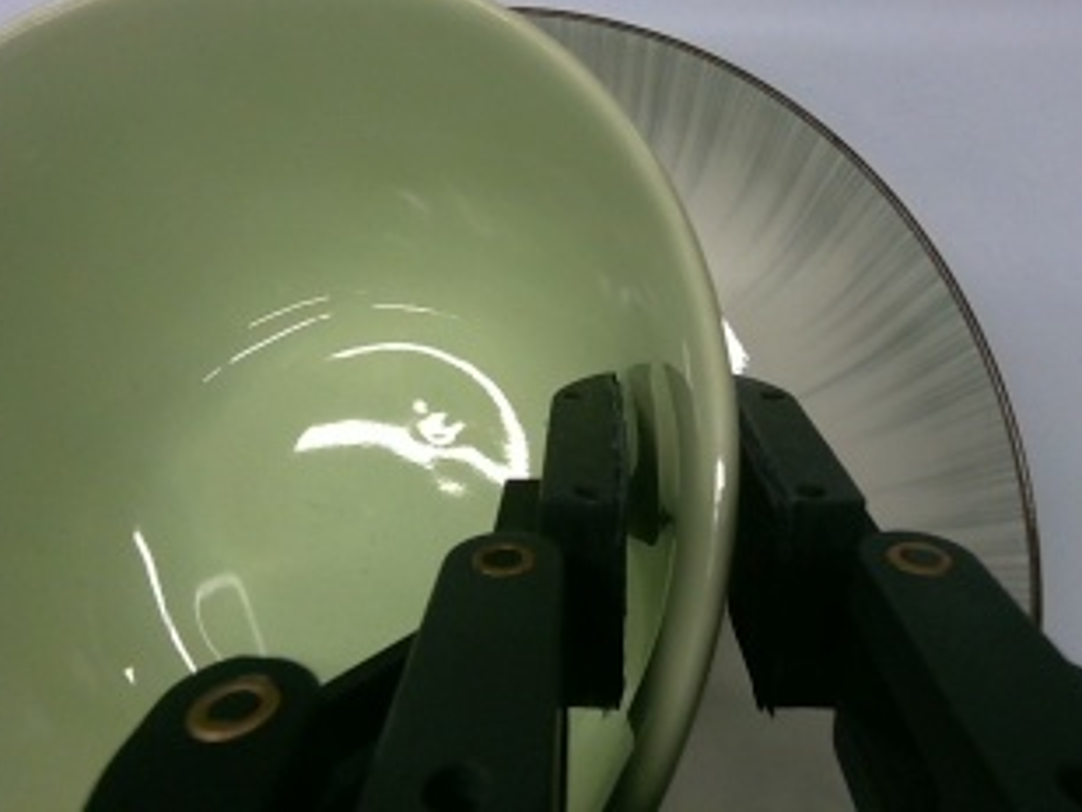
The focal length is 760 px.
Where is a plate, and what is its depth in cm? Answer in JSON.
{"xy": [880, 323], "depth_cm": 11.3}
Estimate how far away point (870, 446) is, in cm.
11.5
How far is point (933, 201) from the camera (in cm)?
13.5
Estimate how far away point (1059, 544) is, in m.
0.12
